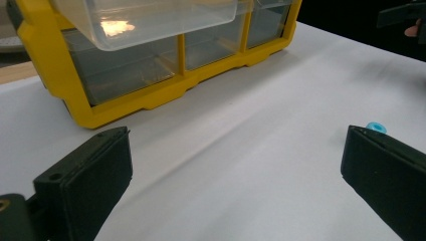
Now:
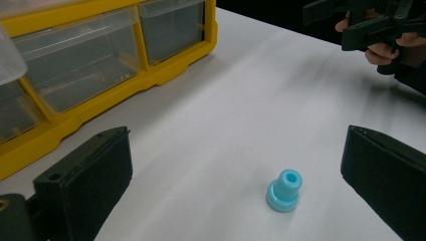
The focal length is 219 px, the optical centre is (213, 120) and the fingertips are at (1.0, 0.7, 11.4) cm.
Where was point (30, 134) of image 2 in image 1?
[170, 81]
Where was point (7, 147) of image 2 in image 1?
[156, 87]
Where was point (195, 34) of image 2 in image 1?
[275, 32]
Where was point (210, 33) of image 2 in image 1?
[289, 32]
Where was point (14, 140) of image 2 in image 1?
[160, 83]
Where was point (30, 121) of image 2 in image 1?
[168, 73]
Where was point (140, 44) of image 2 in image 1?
[244, 30]
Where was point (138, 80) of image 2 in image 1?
[236, 58]
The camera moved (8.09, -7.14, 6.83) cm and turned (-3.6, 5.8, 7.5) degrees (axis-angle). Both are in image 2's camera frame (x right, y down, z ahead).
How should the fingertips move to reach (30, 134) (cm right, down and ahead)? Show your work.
Match in image 1: (170, 81)
Lens distortion: small
Without the rotation = (170, 81) rotated by (3.6, -5.8, -7.5) degrees = (140, 73)
Parallax in x = 140 - 30 = 110 px
Pixels from centre = 140 - 213 = -73 px
Depth = (focal length · move right - pixels from centre · move ahead) / parallax = (219 · 8.09 - (-73) · 6.83) / 110 = (1771.71 - (-498.59)) / 110 = 2270.3 / 110 = 20.6 cm
Right of the camera ≈ -17.4 cm
Down from the camera ≈ 1.3 cm
Offset = (right, down, depth) - fingertips = (-17.4, 1.3, 20.6) - (1.0, 0.7, 11.4) = (-18.4, 0.6, 9.2) cm
Between the fingers? no
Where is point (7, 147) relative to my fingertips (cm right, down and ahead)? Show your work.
Match in image 1: (156, 87)
Lens distortion: small
Without the rotation = (156, 87) rotated by (3.6, -5.8, -7.5) degrees = (126, 81)
Parallax in x = 126 - 7 = 119 px
Pixels from centre = 126 - 213 = -87 px
Depth = (focal length · move right - pixels from centre · move ahead) / parallax = (219 · 8.09 - (-87) · 6.83) / 119 = (1771.71 - (-594.21)) / 119 = 2365.92 / 119 = 19.9 cm
Right of the camera ≈ -18.9 cm
Down from the camera ≈ 2.4 cm
Offset = (right, down, depth) - fingertips = (-18.9, 2.4, 19.9) - (1.0, 0.7, 11.4) = (-19.9, 1.7, 8.5) cm
Between the fingers? no
